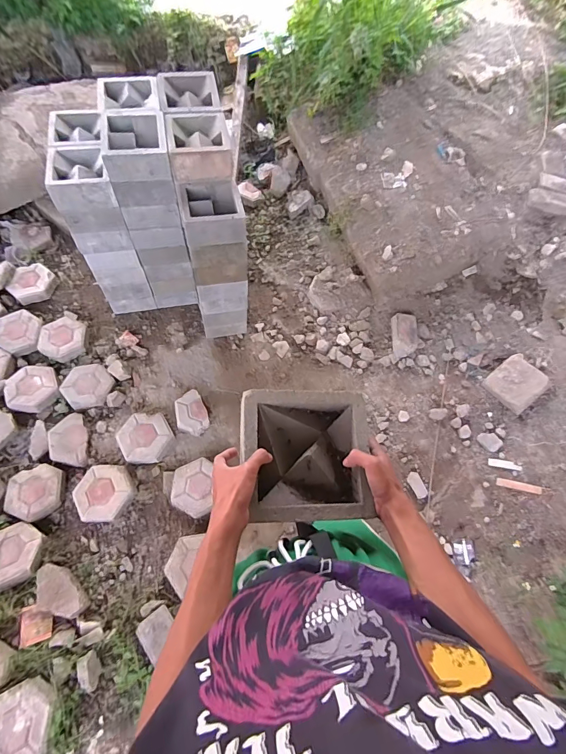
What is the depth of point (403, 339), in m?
1.772
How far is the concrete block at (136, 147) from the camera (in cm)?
124.7
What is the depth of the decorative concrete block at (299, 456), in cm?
59.3
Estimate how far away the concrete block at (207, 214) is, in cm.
127.6
